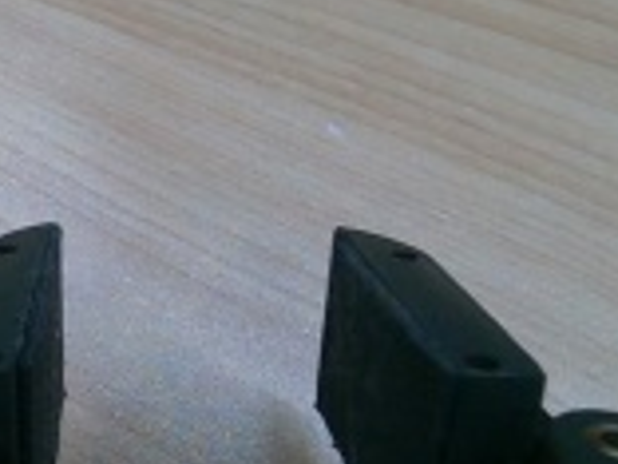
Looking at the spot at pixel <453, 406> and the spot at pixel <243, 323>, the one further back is the spot at pixel <243, 323>.
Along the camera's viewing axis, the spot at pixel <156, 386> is 4.6 inches out.
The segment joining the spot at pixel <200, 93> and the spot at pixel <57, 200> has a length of 1.3 inches.
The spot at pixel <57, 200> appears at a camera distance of 5.2 inches.
